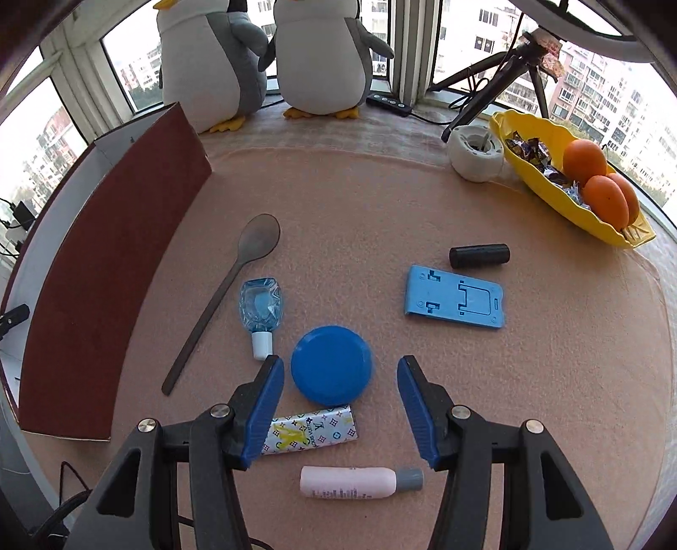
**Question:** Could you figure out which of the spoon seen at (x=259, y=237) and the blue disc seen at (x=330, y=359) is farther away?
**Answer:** That's the spoon.

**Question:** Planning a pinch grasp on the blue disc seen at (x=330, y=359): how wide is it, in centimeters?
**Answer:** roughly 4.9 cm

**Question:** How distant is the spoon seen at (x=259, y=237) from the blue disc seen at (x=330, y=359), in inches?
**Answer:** Around 4.8 in.

